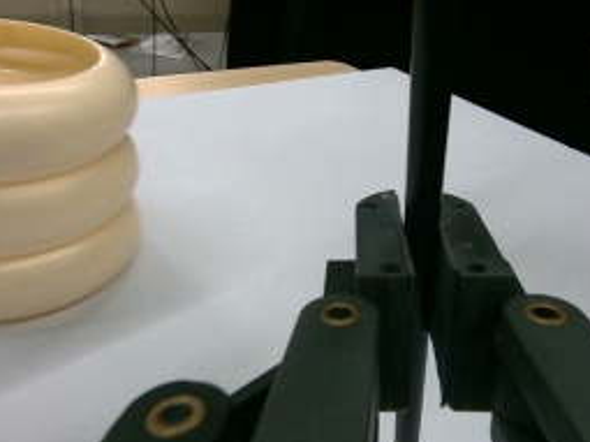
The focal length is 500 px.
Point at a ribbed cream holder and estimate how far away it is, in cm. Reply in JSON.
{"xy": [10, 225], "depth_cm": 17.9}
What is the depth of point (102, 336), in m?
0.208
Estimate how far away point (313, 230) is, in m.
0.306
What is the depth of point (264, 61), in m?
1.521
